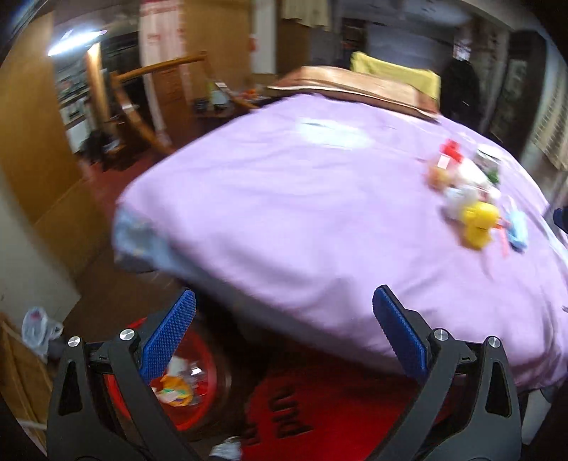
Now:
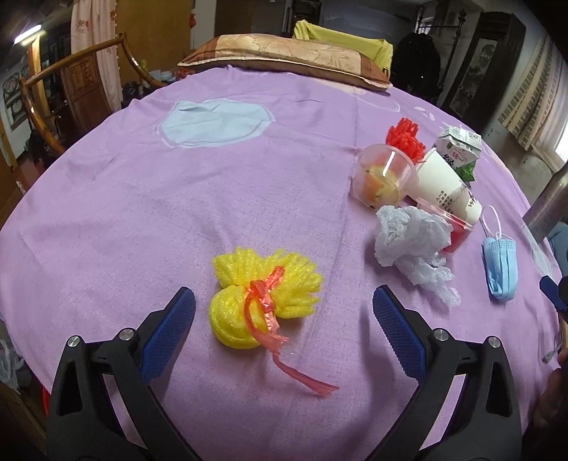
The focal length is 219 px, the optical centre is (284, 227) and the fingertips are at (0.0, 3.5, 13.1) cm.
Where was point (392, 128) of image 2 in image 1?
[441, 145]
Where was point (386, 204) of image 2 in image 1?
[446, 185]
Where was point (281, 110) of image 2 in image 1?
[371, 132]
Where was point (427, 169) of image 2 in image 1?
[465, 169]
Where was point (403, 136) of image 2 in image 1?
[449, 150]
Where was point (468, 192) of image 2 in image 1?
[491, 184]
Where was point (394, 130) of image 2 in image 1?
[442, 146]
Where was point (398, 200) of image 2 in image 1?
[451, 184]
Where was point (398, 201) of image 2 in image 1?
[451, 185]
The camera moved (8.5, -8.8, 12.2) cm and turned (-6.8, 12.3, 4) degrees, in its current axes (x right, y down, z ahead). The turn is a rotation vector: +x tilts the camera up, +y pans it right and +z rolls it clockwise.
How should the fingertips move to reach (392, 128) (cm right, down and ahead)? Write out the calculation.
In image 1: (441, 145)
Lens distortion: too large to triangulate
Estimated depth ≈ 17.8 cm
Right of the camera ≈ 10.4 cm
Down from the camera ≈ -9.5 cm
From the fingertips = (right, down, depth) − fingertips = (10.4, -9.5, 17.8) − (0.0, 3.5, 13.1) = (10.4, -13.0, 4.7) cm
Would closing now pinch that exact spot? no
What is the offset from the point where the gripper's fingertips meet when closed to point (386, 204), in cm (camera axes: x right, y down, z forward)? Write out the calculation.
In image 1: (446, 185)
Lens distortion: too large to triangulate
Estimated depth ≈ 16.5 cm
Right of the camera ≈ 8.3 cm
Down from the camera ≈ -1.9 cm
From the fingertips = (right, down, depth) − fingertips = (8.3, -1.9, 16.5) − (0.0, 3.5, 13.1) = (8.3, -5.4, 3.4) cm
Would closing now pinch that exact spot? no
